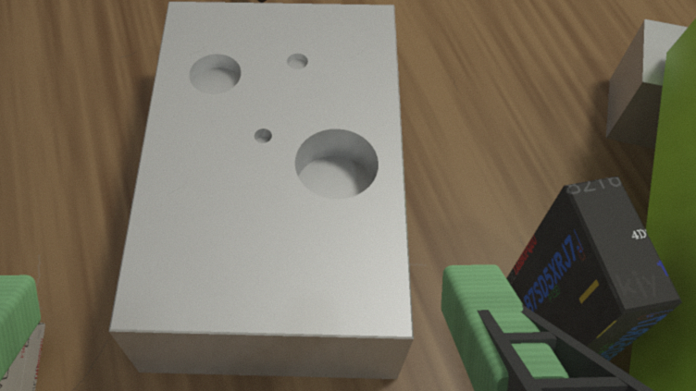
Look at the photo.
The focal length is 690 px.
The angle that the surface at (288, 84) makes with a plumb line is 90 deg.
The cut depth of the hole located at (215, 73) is 0.7 cm.
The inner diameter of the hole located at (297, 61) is 0.7 cm.
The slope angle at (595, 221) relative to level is 0 deg.
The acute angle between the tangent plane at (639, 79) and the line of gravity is 1 deg.
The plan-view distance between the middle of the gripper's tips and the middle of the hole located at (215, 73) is 11.0 cm.
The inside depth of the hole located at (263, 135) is 0.5 cm.
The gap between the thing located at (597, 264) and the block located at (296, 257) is 3.9 cm.
